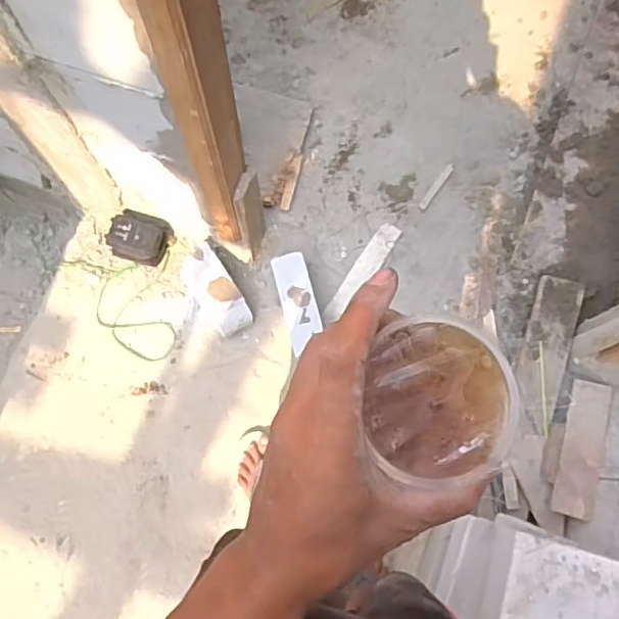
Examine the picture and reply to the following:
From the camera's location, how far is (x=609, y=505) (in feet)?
3.798

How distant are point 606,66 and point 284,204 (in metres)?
0.963

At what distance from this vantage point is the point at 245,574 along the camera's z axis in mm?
303

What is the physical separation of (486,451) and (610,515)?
40.10 inches

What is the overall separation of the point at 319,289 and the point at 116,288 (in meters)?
0.491

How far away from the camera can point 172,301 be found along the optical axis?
56.31 inches

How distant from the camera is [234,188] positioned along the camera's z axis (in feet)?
3.657

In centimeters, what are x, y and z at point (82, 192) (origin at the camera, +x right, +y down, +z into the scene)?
(-54.0, -27.8, 141.2)

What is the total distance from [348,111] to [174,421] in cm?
91.3

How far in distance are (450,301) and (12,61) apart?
101.7cm

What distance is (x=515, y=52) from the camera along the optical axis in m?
1.647

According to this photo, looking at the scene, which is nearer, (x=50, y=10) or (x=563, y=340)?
(x=50, y=10)

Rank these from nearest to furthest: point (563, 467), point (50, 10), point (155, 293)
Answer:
1. point (50, 10)
2. point (563, 467)
3. point (155, 293)

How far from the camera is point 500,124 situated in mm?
1587

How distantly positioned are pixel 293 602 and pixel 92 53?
0.765m

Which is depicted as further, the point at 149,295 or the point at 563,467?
the point at 149,295

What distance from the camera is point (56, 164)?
4.218 feet

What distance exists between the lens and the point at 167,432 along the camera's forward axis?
1.350 m

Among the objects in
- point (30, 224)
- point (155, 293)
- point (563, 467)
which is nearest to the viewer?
point (563, 467)

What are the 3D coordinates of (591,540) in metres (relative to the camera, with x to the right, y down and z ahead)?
(0.553, 0.453, 1.165)

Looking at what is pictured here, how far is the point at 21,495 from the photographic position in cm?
130.9

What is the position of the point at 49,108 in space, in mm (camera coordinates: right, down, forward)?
(-449, -346, 1026)

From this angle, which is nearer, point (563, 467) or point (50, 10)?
point (50, 10)
